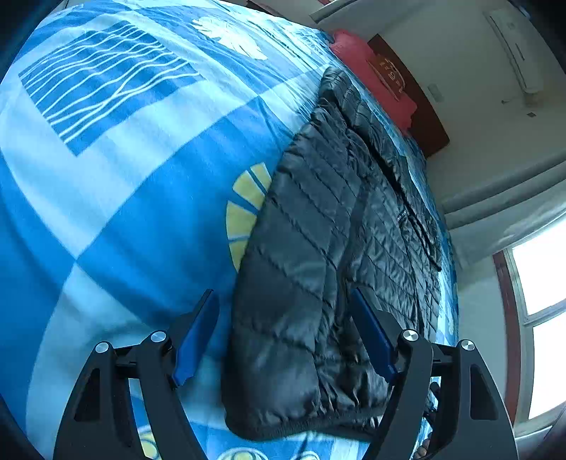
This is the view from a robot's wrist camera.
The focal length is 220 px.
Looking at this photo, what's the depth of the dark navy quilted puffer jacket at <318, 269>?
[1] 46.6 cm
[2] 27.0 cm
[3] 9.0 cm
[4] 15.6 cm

4

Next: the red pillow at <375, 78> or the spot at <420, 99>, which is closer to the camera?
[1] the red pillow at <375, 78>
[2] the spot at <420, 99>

1

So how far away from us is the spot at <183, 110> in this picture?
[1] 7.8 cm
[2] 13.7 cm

2

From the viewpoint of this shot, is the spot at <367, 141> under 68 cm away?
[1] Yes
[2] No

1

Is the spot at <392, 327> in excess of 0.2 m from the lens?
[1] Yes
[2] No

2

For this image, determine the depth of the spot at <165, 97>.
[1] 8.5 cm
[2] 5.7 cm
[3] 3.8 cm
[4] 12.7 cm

4

